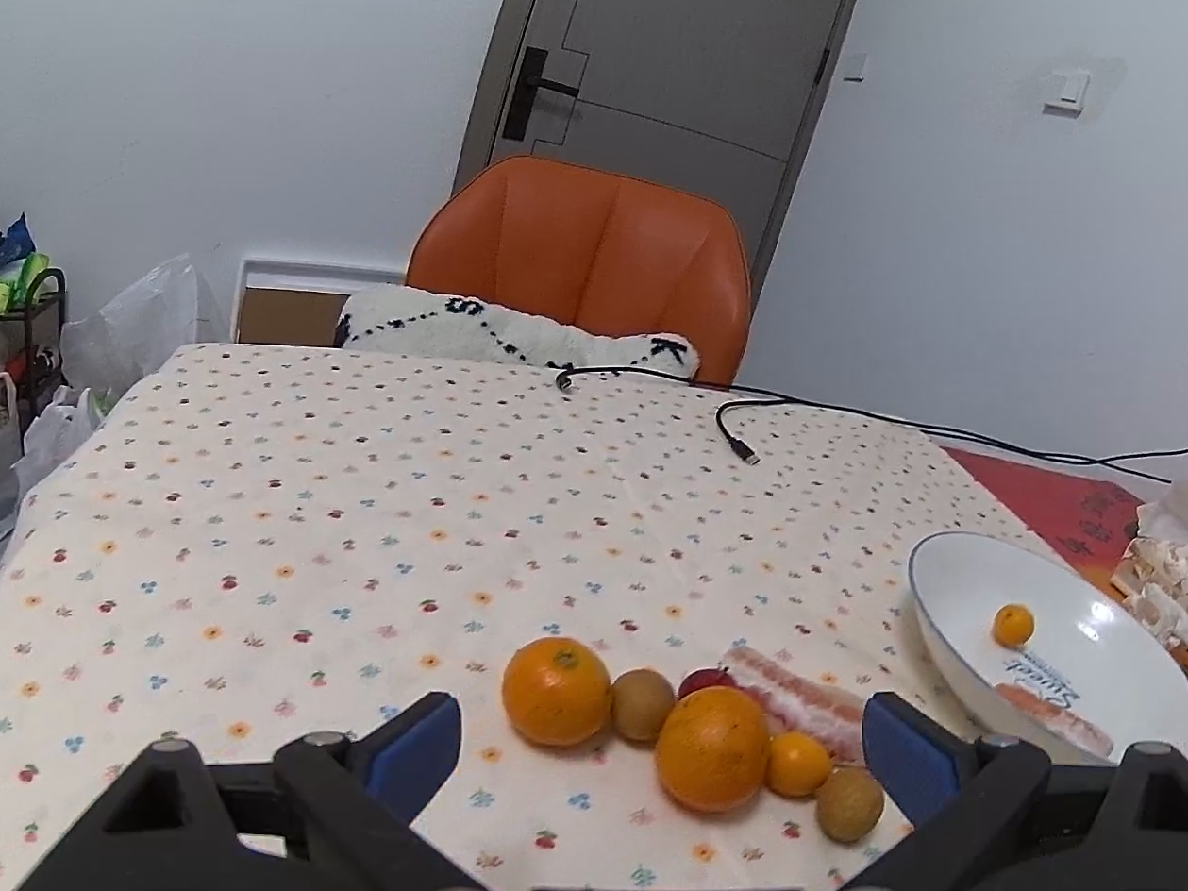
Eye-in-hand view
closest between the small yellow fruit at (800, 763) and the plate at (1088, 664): The small yellow fruit
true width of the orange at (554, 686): 3.7cm
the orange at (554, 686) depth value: 22.7cm
